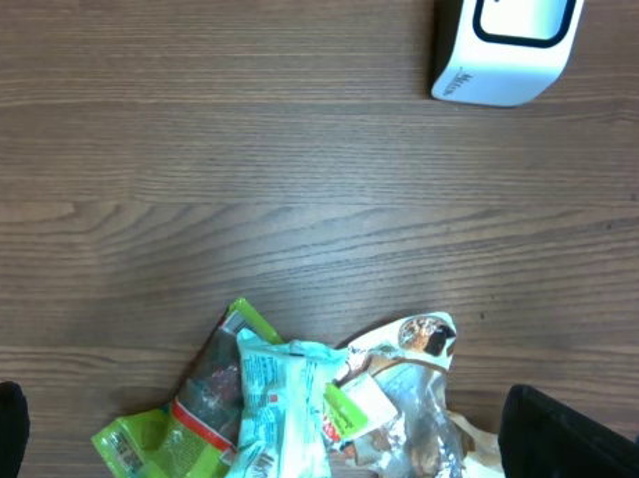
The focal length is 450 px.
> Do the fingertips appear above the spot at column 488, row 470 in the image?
Yes.
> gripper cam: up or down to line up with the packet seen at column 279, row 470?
Down.
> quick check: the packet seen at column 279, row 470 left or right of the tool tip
Right.
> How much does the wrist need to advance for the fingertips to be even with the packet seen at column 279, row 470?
5.8 inches.
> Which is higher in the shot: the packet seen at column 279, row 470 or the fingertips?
The fingertips.
